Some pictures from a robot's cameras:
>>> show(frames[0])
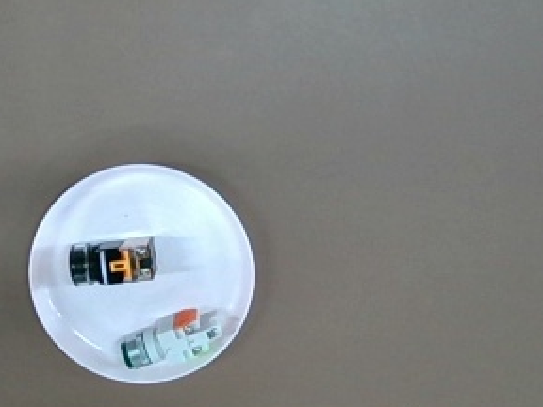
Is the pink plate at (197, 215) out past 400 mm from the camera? Yes.
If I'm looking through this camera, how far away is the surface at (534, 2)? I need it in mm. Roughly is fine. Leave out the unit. 599
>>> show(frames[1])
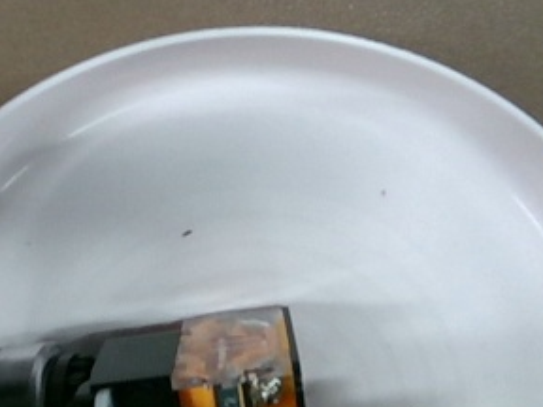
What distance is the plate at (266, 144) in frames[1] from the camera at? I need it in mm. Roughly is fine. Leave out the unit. 163
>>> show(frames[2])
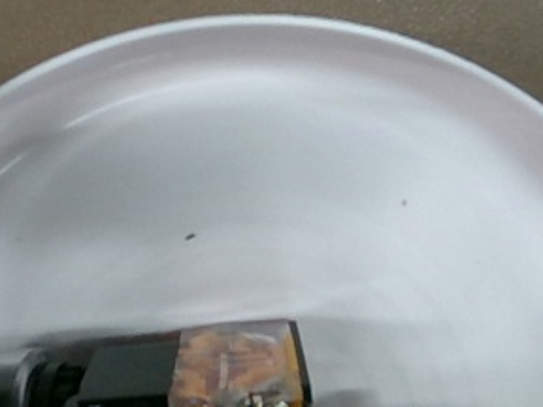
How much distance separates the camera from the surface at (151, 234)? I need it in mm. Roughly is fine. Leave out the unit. 153
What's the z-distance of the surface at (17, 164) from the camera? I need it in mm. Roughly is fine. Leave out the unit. 145
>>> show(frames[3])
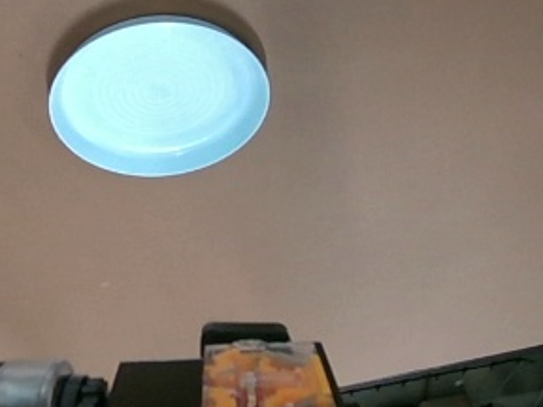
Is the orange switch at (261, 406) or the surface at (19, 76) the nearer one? orange switch at (261, 406)
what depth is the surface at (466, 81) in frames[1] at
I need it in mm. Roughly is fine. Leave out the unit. 147
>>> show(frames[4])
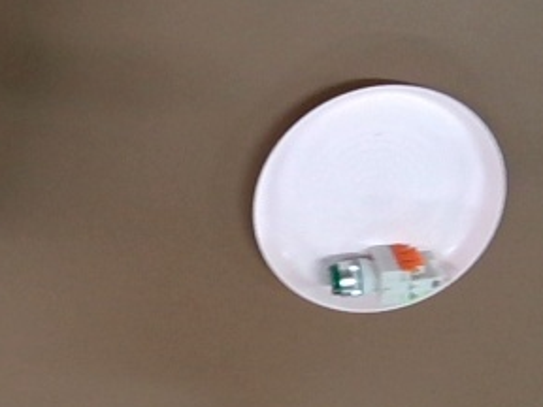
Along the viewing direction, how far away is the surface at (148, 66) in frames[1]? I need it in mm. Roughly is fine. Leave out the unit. 149
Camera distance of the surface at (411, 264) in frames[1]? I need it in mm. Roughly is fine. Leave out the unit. 172
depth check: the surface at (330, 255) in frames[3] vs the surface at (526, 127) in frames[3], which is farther surface at (330, 255) in frames[3]
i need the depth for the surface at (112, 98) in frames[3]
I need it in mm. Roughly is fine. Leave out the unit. 620
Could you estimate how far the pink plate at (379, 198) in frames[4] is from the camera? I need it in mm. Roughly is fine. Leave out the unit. 557
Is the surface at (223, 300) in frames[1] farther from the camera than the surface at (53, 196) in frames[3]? No.
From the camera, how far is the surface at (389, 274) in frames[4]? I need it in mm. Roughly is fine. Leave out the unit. 549
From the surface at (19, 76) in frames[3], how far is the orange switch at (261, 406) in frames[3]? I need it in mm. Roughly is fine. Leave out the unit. 522
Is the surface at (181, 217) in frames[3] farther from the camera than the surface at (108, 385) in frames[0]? Yes.
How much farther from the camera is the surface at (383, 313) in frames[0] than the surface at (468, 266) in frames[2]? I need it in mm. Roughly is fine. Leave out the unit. 475
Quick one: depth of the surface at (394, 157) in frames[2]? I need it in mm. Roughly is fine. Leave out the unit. 152
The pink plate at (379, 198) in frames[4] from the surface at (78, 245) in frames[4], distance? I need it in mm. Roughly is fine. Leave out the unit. 230
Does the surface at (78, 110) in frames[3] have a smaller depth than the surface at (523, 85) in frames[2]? No.
